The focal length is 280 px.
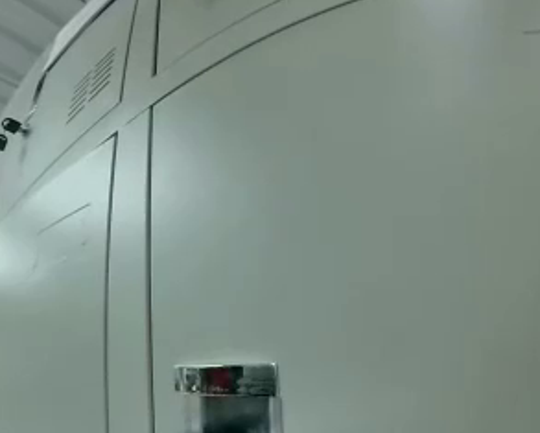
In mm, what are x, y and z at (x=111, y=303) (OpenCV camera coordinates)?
(-74, 38, 113)

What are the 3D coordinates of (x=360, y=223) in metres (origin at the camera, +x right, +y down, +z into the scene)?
(0.027, 0.002, 0.087)

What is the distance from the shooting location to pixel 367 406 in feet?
0.211

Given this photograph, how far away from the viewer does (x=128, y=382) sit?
92 mm

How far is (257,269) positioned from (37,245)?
0.185 meters

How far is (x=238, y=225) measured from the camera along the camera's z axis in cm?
10.3

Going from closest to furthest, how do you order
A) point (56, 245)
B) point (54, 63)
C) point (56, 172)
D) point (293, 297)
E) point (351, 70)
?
point (293, 297) < point (351, 70) < point (56, 245) < point (56, 172) < point (54, 63)

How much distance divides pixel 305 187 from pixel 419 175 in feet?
0.116

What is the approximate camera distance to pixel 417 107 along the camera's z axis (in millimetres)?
95

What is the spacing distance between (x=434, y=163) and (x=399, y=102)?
0.085 ft

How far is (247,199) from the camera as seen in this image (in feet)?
0.347

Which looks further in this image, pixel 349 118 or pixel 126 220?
pixel 126 220

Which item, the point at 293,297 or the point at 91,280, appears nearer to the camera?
the point at 293,297

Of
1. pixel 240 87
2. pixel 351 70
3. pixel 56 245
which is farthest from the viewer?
pixel 56 245

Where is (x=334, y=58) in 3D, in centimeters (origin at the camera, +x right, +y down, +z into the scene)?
(2.8, -6.5, 11.7)

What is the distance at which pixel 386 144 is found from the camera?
94mm

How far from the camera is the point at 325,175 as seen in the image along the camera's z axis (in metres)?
0.098

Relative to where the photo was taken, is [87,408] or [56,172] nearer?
[87,408]

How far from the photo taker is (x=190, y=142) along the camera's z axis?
13.1 centimetres

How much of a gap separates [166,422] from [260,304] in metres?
0.065

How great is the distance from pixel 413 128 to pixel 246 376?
102mm

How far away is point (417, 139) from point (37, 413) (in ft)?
0.766

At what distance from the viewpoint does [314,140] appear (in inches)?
4.13
